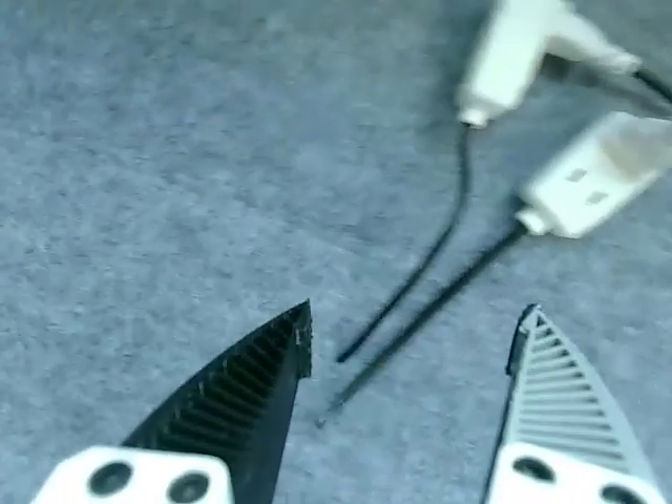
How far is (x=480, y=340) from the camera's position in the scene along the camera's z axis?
8.49 inches

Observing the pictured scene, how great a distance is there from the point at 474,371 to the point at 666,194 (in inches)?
4.40

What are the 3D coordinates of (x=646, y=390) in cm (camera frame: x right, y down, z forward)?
(13.9, 6.1, 21.3)

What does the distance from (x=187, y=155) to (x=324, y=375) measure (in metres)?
0.119

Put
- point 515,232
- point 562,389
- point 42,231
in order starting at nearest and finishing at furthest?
point 562,389 → point 515,232 → point 42,231

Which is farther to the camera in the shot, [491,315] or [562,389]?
[491,315]

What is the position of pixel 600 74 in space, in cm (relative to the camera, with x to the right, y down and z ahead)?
(11.1, -7.5, 19.9)

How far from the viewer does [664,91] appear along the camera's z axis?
0.192 m

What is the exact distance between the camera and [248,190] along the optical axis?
0.215 m

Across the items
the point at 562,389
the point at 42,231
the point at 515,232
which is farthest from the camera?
the point at 42,231

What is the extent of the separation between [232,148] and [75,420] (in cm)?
15.5

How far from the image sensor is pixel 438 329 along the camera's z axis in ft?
0.710

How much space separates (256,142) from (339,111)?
3.9 centimetres

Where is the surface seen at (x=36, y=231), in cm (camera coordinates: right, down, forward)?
(-14.1, -1.0, 22.5)

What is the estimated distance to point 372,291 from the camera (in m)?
0.217

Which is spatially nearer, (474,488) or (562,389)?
(562,389)

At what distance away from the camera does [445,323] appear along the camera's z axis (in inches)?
8.50

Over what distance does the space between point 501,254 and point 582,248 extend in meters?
0.035

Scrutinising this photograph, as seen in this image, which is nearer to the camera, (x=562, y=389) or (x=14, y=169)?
(x=562, y=389)

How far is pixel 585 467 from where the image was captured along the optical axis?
7.4 cm

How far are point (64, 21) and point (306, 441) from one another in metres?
0.222

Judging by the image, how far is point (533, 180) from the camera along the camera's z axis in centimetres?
19.7

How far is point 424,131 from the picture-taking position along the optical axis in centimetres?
20.7
